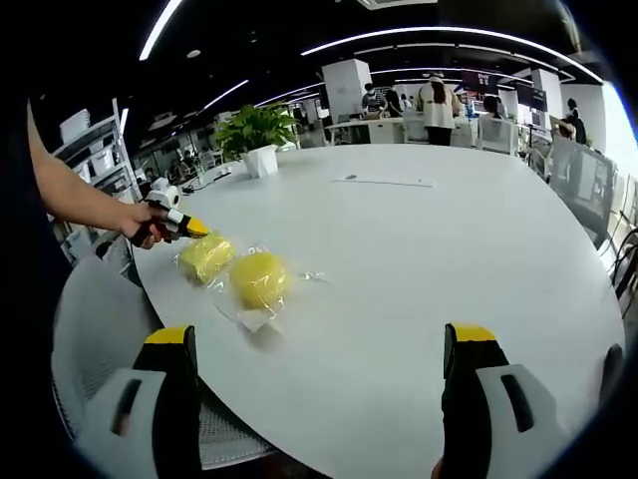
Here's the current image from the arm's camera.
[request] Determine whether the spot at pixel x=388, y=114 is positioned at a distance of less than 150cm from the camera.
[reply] No
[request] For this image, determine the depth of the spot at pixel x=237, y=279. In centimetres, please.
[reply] 25.6cm
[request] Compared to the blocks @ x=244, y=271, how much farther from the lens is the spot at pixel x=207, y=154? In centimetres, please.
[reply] 506.1cm
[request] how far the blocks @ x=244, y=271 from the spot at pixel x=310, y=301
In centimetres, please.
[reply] 9.4cm
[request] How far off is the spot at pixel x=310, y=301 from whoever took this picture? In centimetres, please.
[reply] 25.3cm
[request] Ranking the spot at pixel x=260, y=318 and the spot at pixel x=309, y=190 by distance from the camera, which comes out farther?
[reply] The spot at pixel x=309, y=190
